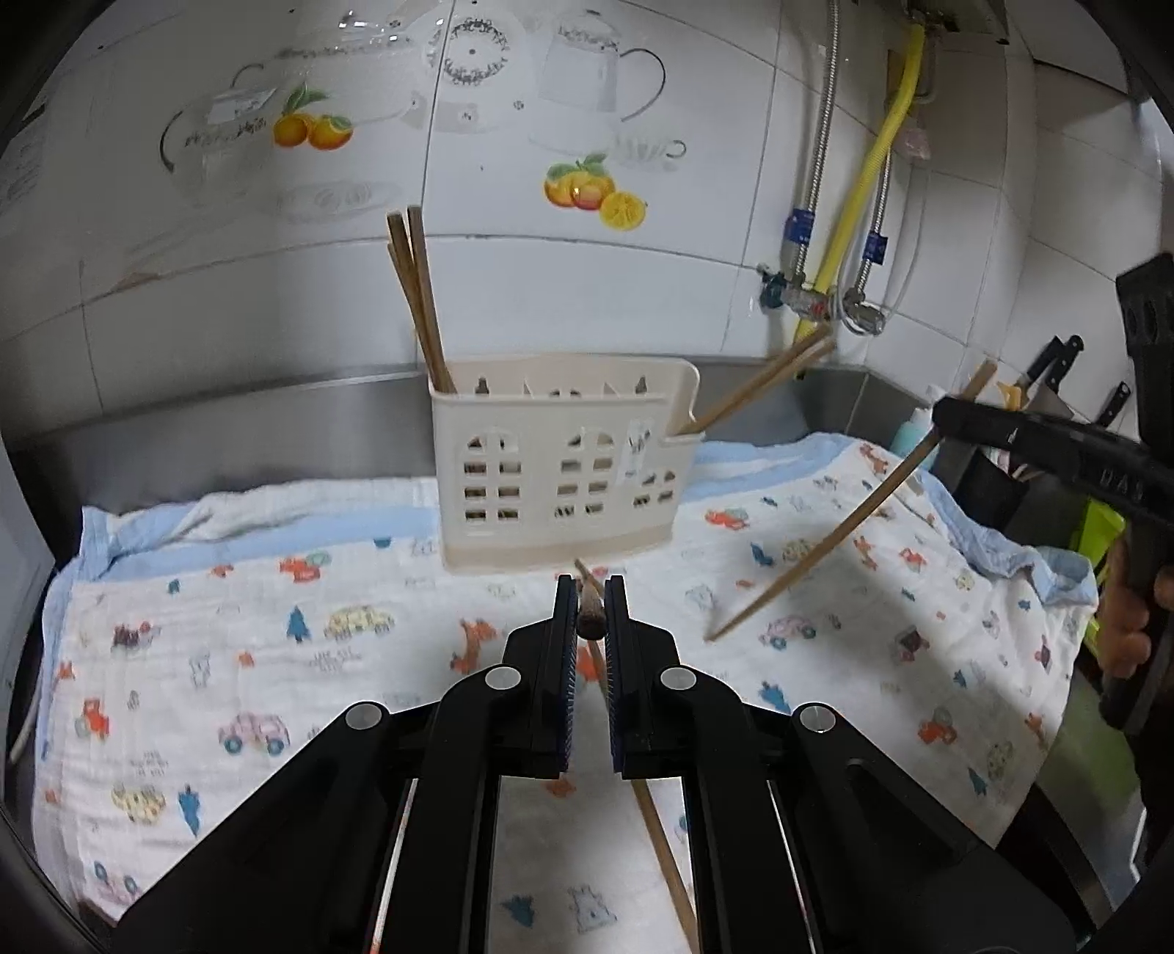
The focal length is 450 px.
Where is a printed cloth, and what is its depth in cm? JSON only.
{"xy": [243, 660], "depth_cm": 21.4}
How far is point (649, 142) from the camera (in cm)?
32.7
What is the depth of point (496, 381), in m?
0.31
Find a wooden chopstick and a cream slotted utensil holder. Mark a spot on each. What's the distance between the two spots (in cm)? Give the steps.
Wooden chopstick: at (591, 623), depth: about 12.1 cm
Cream slotted utensil holder: at (557, 470), depth: about 29.6 cm
Gap in the image plane: about 5.0 cm
Depth gap = 29.6 - 12.1 = 17.5 cm
Total distance = sqrt(gap in the image plane^2 + depth gap^2) = sqrt(5.0^2 + 17.5^2) = 18.2 cm
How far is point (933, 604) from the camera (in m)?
0.35
